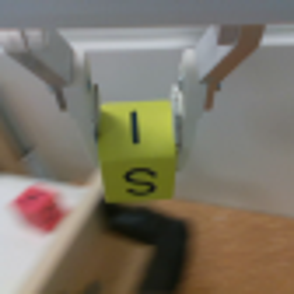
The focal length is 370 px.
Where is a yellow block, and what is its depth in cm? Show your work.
Position in the image: (138, 152)
Endpoints: (99, 152), (173, 152)
Size in the image = 173 - 99 = 74 px
Real size ≈ 3.7 cm
Depth = focal length * real size / size in the image = 370 * 3.7 / 74 = 18.5 cm
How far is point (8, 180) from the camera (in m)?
0.446
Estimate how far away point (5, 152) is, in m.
0.475
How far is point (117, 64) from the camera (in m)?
0.373
